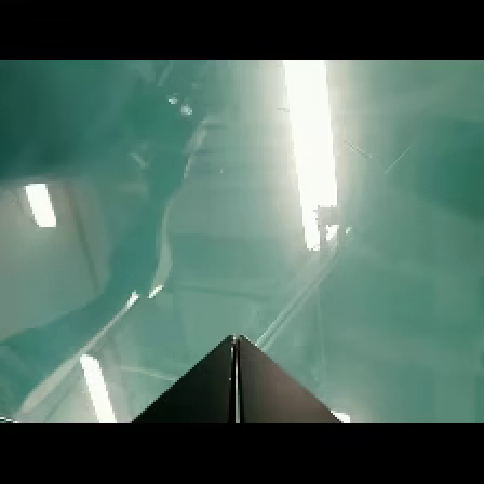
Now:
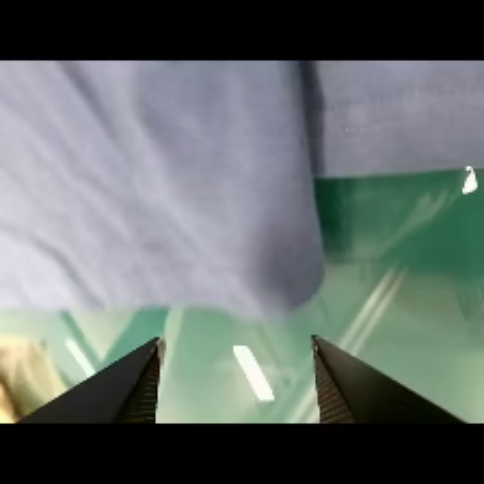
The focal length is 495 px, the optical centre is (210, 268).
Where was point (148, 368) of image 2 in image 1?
on the gripper
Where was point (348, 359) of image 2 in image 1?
on the gripper
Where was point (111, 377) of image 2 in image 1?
on the gripper
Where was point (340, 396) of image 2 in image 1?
on the gripper
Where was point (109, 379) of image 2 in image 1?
on the gripper
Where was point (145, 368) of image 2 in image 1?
on the gripper
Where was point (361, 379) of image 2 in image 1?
on the gripper
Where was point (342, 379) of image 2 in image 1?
on the gripper
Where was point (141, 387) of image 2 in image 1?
on the gripper
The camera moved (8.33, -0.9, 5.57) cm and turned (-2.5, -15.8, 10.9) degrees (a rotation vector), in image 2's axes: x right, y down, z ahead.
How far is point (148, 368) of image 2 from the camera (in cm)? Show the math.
In image 1: it moves with the camera, so can't triangulate
Depth ≈ 14.5 cm
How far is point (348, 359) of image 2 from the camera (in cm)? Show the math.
In image 1: it moves with the camera, so can't triangulate
Depth ≈ 14.3 cm
